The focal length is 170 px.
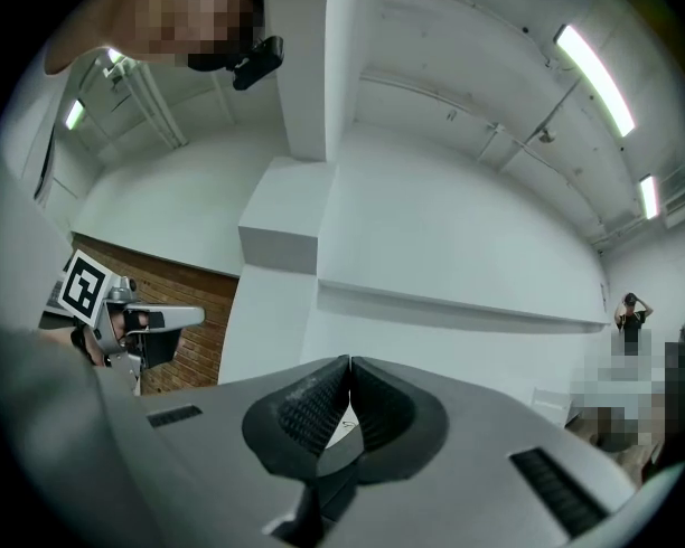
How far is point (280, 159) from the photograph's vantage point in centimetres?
90.0

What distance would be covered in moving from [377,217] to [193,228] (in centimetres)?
132.6

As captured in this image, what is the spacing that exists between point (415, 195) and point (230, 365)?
1.564 m

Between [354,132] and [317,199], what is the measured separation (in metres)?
1.066

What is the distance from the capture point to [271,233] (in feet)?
2.480

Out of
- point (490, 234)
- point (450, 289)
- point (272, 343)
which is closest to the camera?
point (272, 343)

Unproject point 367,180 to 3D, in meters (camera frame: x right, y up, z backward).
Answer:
(0.175, 0.662, -1.098)

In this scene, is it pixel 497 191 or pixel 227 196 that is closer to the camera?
pixel 227 196

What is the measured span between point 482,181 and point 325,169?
1.550 m

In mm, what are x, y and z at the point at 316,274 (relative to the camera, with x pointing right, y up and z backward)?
(-135, -3, -859)

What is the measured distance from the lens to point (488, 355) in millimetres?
925

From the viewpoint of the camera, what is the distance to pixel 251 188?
109.1 centimetres

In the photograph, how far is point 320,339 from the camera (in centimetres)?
92.5

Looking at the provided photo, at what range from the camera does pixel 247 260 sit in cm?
86.0

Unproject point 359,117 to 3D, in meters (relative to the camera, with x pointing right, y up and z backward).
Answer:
(0.161, 1.553, -1.319)

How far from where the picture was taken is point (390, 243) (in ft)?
3.150

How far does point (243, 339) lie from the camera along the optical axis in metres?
0.768

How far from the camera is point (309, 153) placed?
0.865 metres

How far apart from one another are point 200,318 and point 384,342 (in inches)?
36.68

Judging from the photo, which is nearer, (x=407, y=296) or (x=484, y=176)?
(x=407, y=296)

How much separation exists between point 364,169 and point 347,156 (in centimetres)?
19.8

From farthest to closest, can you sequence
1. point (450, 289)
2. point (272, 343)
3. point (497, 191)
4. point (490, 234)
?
point (497, 191) → point (490, 234) → point (450, 289) → point (272, 343)

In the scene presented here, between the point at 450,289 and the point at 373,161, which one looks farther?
the point at 373,161
